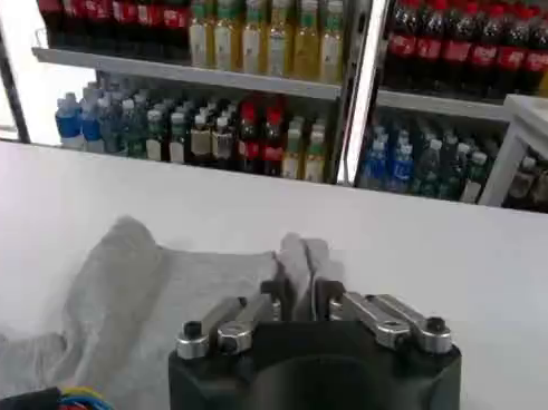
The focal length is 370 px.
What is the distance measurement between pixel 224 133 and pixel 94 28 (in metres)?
0.44

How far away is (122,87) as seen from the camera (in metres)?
1.13

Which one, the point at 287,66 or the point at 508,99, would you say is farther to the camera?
the point at 287,66

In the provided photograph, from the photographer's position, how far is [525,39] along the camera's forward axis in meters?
0.89

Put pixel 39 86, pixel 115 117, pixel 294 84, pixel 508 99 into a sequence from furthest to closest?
1. pixel 39 86
2. pixel 115 117
3. pixel 294 84
4. pixel 508 99

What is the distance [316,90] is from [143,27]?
1.623 ft

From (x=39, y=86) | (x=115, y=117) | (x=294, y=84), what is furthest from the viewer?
(x=39, y=86)

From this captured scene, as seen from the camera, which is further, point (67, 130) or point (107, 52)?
point (67, 130)

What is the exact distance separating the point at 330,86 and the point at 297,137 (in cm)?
17.5

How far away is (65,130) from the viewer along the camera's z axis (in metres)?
1.18

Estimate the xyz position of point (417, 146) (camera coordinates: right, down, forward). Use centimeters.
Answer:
(42.7, -17.3, 107.4)

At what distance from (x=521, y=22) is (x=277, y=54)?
60.4 cm

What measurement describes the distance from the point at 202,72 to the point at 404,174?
2.095ft

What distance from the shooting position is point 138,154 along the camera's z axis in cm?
119.6

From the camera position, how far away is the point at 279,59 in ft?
3.24

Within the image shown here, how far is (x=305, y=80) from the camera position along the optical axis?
3.240 ft

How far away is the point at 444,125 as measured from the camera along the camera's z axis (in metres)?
1.05

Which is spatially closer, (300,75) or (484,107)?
(484,107)

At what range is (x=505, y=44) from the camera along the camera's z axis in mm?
898

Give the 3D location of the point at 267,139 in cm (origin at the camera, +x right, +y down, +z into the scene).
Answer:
(-1.8, -19.3, 110.3)

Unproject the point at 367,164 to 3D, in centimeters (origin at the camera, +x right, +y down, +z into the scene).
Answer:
(27.4, -11.8, 106.6)

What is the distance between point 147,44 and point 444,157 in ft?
2.97

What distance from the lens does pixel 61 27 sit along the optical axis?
1.05 m
